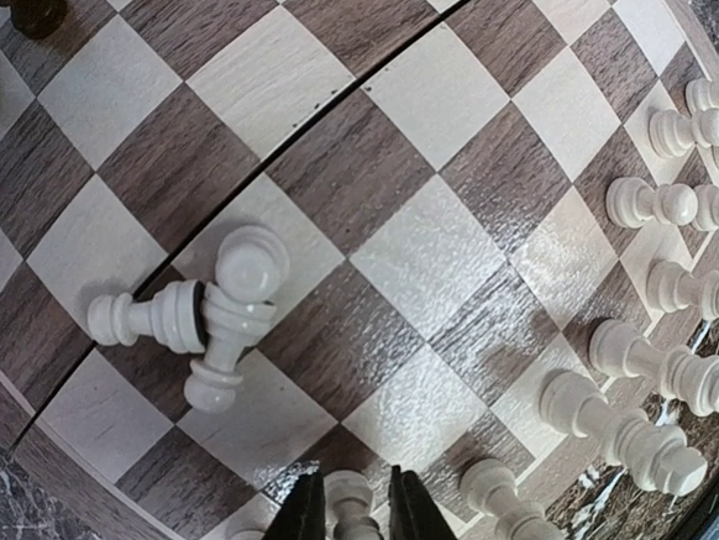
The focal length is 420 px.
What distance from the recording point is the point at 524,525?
0.287 feet

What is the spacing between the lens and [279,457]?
4.06 inches

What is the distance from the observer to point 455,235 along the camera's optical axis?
10.4 cm

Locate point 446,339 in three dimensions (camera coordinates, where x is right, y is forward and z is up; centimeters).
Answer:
(2.3, 10.7, -1.8)

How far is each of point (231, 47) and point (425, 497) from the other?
11.0 centimetres

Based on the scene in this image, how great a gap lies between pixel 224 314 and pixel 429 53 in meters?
0.080

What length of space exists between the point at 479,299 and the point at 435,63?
0.203ft

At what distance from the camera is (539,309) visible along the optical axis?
0.367 feet

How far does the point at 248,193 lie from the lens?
0.094 m

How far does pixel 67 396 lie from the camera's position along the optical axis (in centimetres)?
9.1

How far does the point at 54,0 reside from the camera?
0.240 ft

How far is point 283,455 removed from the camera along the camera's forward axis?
0.339ft

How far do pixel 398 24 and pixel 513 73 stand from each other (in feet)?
0.111

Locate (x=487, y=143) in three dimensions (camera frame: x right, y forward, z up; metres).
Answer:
(0.033, 0.103, 0.032)

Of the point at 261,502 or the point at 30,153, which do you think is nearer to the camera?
the point at 30,153

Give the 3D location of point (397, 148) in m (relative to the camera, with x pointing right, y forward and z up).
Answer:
(0.009, 0.099, 0.029)

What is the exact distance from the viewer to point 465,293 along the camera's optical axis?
107 mm

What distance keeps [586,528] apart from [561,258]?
0.492 feet
